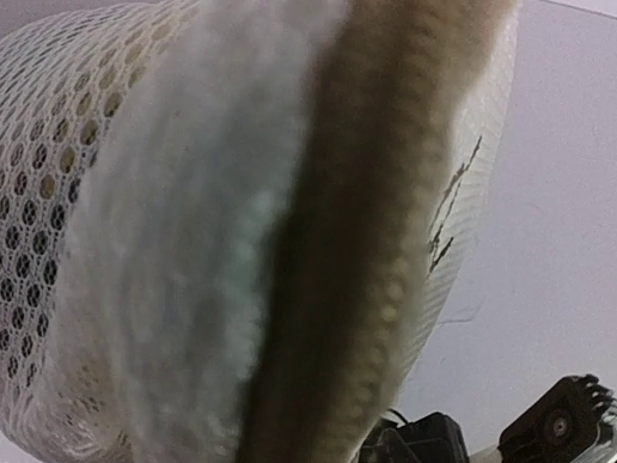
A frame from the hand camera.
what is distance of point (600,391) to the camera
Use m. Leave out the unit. 0.124
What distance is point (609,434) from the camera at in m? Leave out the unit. 0.111
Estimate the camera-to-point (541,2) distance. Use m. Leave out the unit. 0.608
